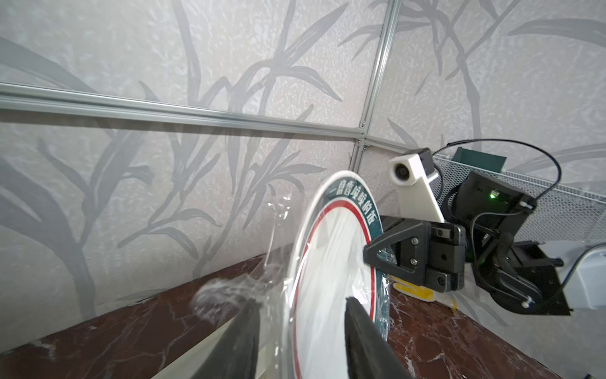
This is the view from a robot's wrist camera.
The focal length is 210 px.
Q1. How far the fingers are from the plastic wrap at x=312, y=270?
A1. I'd put it at 47 millimeters.

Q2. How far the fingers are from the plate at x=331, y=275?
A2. I'd put it at 74 millimeters.

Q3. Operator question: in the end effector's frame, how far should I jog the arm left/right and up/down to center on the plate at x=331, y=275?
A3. The gripper should go 23 millimeters right and 43 millimeters down.

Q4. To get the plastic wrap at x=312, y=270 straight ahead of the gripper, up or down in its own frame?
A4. It's down.

